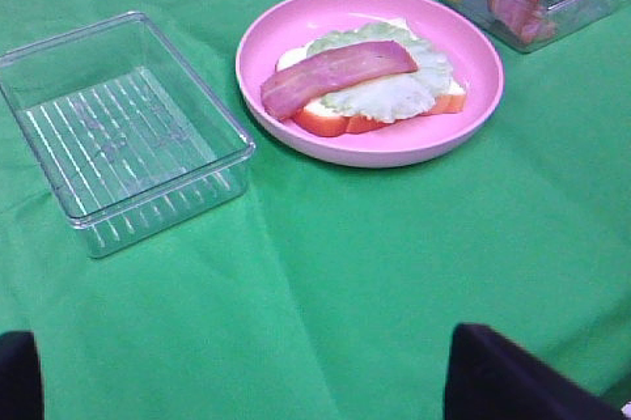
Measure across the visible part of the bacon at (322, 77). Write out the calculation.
Actual span ≈ 12.1 cm
Edges: (262, 100), (402, 48)
Span in pixels = √((402 - 262)² + (100 - 48)²) = 149 px
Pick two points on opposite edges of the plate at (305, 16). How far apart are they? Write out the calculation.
Actual span ≈ 20.8 cm
Edges: (237, 76), (503, 76)
Span in pixels = 503 - 237 = 266 px
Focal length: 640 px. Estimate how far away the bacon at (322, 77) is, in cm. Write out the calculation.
Distance = focal length · actual span / span in pixels = 640 · 12.1 / 149 = 52.0 cm
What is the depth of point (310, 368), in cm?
38.3
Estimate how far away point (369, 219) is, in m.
0.46
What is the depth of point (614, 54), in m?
0.57
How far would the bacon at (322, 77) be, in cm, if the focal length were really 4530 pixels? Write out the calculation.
Distance = focal length · actual span / span in pixels = 4530 · 12.1 / 149 = 367.9 cm
